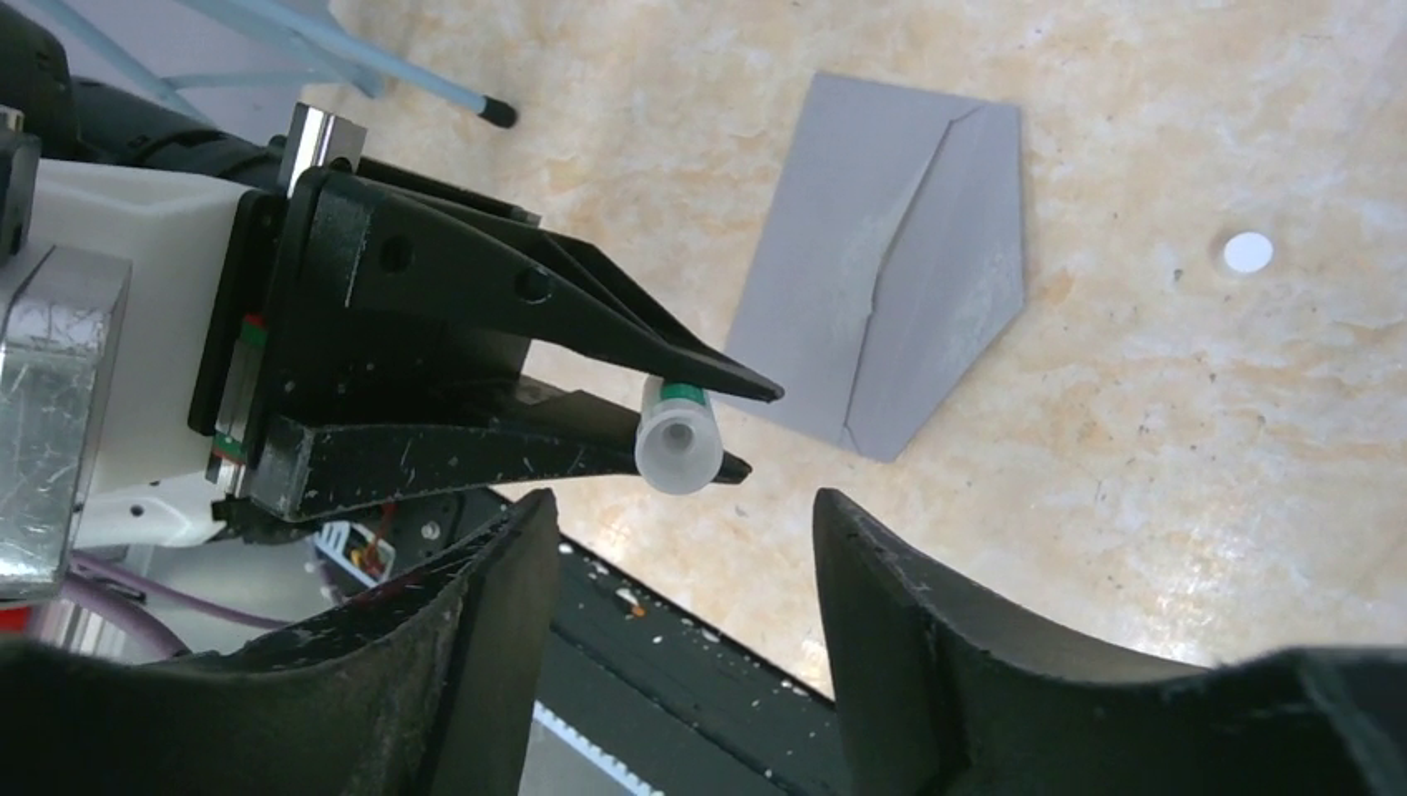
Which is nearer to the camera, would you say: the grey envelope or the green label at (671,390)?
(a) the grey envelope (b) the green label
b
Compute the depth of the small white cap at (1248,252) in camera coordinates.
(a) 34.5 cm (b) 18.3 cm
a
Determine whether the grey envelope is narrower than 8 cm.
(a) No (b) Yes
a
